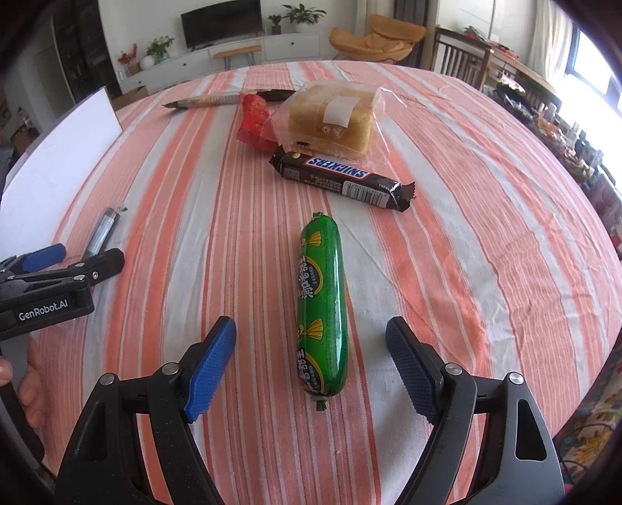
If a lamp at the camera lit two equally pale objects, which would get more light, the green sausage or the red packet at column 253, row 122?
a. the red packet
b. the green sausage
b
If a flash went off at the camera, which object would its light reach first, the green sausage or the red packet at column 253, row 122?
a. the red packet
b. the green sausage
b
